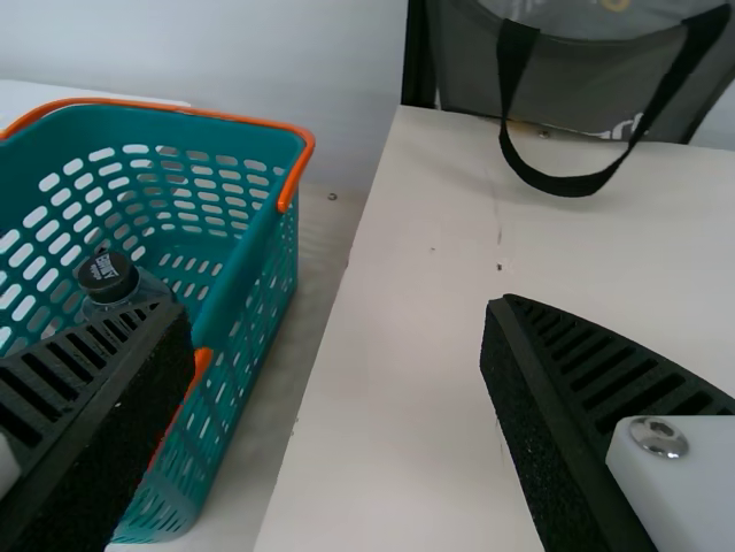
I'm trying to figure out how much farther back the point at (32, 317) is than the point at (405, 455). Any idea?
0.134 m
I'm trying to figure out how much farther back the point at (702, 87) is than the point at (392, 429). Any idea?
0.124 m
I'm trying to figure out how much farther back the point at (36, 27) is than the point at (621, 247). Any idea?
0.350 m
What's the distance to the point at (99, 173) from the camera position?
0.472 m
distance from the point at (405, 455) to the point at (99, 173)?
0.424 m
